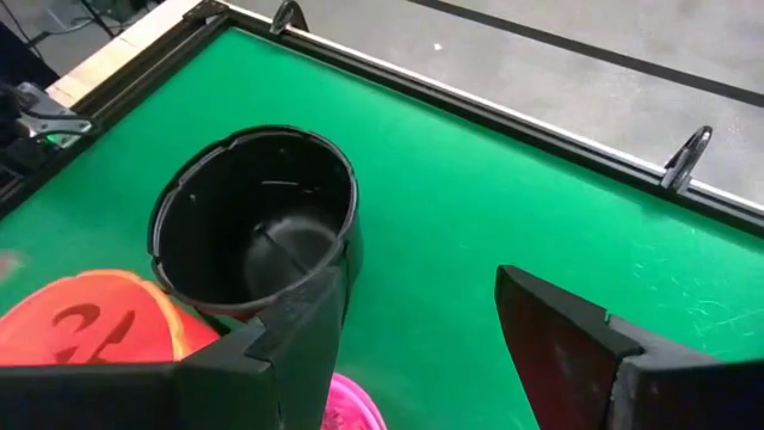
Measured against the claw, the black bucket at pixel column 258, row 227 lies left.
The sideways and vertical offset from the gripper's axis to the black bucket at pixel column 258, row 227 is 161 mm to the left and 112 mm down.
